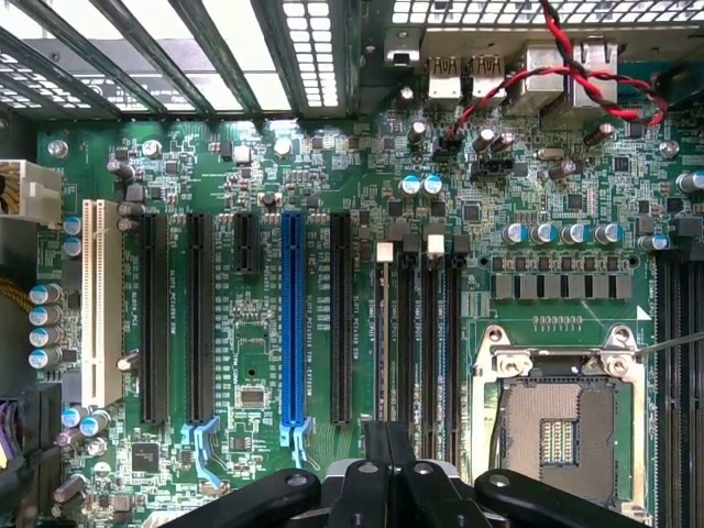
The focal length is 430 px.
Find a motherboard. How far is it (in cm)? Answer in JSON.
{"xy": [265, 288], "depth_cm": 19.3}
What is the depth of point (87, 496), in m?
0.19
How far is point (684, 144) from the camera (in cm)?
19.3
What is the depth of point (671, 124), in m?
0.19
